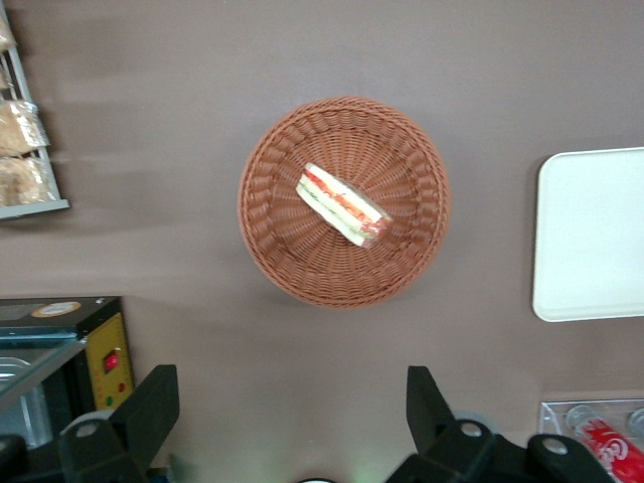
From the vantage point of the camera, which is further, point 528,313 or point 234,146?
point 528,313

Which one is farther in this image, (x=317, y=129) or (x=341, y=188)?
(x=317, y=129)

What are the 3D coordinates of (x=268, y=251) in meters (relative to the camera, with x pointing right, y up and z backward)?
(-0.083, -0.006, -0.575)

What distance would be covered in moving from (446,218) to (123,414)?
49.2cm

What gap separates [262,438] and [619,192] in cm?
70.4

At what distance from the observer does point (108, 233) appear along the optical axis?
0.609 meters

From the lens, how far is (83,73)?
0.558 m

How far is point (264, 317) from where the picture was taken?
0.638m

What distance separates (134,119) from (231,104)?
147mm

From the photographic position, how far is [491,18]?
0.536 meters

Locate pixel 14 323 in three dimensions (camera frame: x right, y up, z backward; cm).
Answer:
(-41.6, -10.3, -52.0)

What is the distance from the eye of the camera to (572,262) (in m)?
0.609

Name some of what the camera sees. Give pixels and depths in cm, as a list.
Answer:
- sandwich [342,206]: 49.6 cm

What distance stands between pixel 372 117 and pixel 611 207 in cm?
39.5

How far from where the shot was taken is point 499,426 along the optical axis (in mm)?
677

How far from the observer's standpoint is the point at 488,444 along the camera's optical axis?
9.8 cm

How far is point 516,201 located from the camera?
0.592 meters

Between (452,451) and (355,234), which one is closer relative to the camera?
(452,451)
